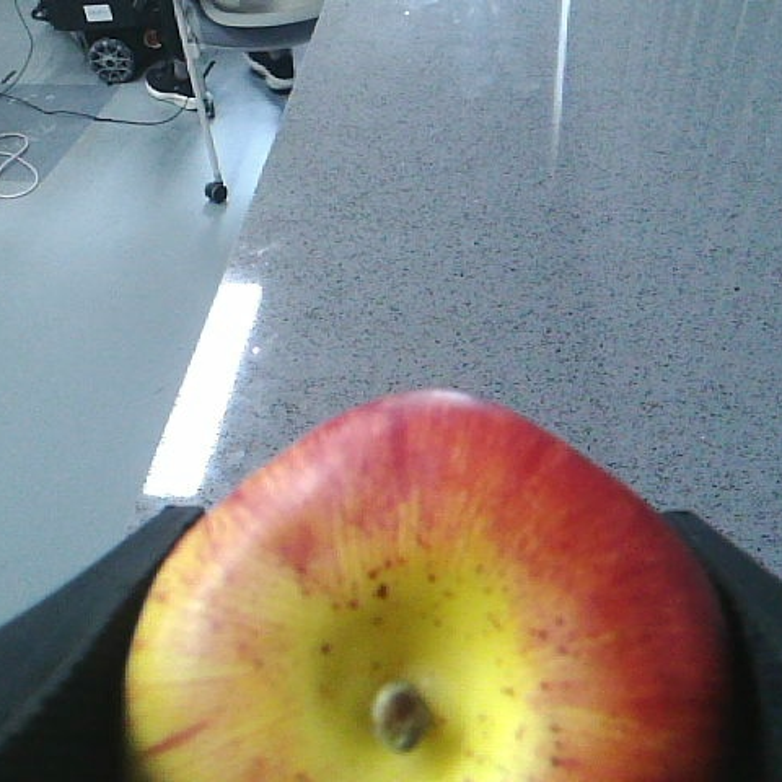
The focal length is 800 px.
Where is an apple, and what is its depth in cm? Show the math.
Location: (429, 598)
Opposite edges: (152, 586), (712, 586)
Size in pixels = 712 - 152 = 560 px
Real size ≈ 6.4 cm
Distance from the camera = focal length · real size / size in pixels = 800 · 6.4 / 560 = 9.1 cm
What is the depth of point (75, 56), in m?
3.021
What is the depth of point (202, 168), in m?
2.410
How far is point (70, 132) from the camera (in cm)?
259.9
